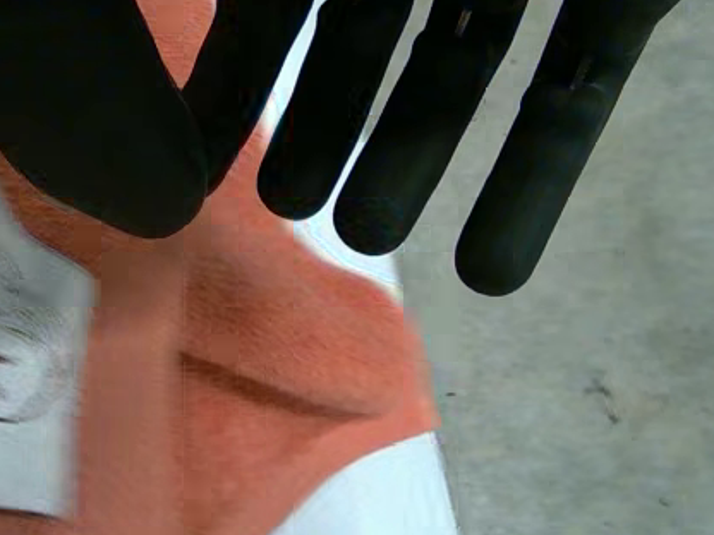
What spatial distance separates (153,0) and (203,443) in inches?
6.09

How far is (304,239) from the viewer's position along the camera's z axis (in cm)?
31.6

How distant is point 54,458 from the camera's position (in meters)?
0.14

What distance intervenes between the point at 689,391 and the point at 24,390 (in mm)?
384

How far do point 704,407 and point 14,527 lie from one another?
391 millimetres

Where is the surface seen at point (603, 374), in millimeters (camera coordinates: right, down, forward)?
(149, 66, 429)

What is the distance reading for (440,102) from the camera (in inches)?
5.39

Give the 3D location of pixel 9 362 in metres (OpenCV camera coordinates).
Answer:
(-0.073, 0.020, 0.135)

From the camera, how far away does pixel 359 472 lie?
0.31 m

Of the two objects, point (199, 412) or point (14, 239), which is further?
point (199, 412)

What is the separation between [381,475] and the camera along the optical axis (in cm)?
33.8

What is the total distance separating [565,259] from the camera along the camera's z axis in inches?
17.28

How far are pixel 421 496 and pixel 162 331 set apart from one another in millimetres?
252

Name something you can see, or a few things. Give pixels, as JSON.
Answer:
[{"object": "towel", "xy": [261, 383]}]

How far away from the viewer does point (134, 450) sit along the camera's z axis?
0.16 m

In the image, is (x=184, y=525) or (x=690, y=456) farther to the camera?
(x=690, y=456)

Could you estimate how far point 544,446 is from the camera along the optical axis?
1.434 ft

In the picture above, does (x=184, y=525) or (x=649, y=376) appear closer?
(x=184, y=525)
